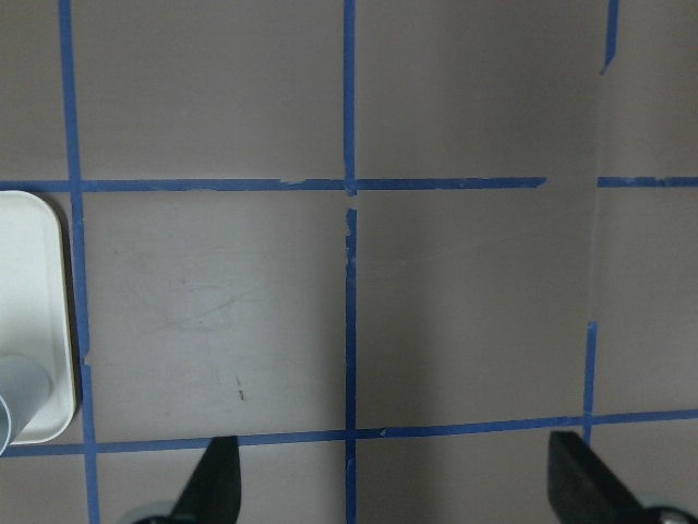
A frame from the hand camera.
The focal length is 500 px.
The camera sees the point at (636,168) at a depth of 48.8 centimetres.
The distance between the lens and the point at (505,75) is 46.6 centimetres.
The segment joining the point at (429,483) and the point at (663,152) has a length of 39.8 centimetres.
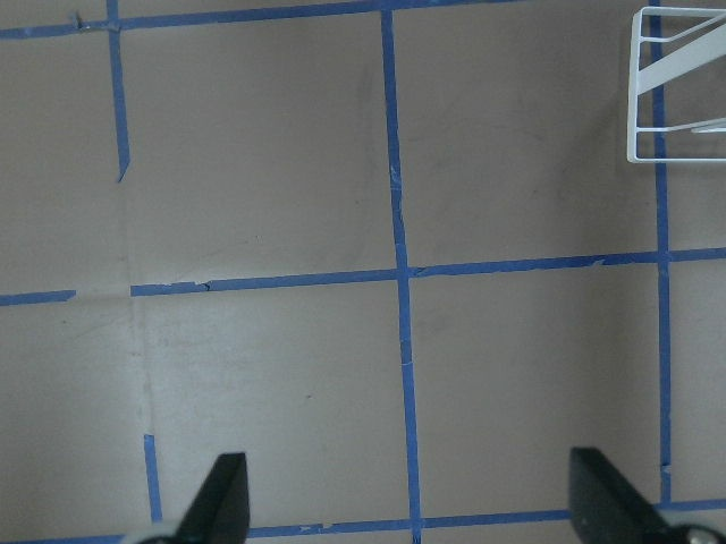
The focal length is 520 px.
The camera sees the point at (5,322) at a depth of 48.3 centimetres.
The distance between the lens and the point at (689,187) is 47.1 centimetres.
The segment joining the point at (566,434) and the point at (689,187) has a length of 25.1 centimetres.
